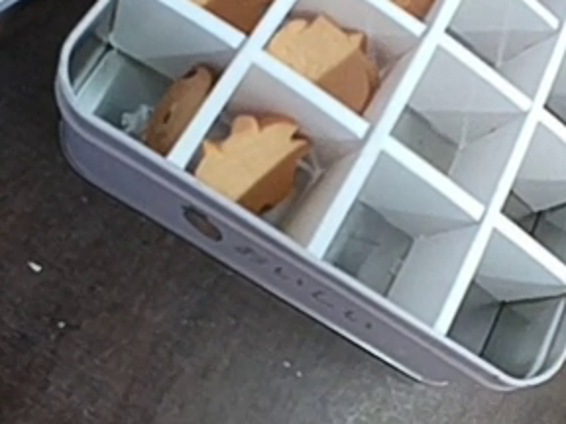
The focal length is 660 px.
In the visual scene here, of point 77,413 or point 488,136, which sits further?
point 488,136

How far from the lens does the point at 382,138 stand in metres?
0.20

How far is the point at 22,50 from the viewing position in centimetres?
22.4

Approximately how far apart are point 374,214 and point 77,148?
109 millimetres

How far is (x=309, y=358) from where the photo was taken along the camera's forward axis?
232 millimetres

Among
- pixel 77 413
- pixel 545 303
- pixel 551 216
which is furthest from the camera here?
pixel 551 216

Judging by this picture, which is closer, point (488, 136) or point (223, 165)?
point (223, 165)

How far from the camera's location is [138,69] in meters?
0.23

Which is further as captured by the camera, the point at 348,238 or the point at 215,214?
the point at 348,238

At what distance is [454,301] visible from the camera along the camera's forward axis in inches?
7.65

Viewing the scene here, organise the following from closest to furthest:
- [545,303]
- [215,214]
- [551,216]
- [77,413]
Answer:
[215,214]
[77,413]
[545,303]
[551,216]

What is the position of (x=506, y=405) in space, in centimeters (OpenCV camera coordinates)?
(9.2, 7.7, 25.3)

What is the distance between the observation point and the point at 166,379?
0.22 meters

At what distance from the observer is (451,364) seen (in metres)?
0.20

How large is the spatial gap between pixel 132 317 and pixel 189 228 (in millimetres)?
36

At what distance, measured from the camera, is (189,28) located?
0.19m

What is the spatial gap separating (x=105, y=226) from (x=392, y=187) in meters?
0.10

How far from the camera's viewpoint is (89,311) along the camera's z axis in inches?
8.39

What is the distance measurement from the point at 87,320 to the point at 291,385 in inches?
2.95

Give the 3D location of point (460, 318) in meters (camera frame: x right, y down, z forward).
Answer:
(0.069, 0.041, 0.249)

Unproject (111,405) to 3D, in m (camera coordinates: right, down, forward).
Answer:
(-0.057, 0.064, 0.209)

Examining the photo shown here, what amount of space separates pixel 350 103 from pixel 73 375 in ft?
0.43

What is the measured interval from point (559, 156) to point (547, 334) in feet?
0.21
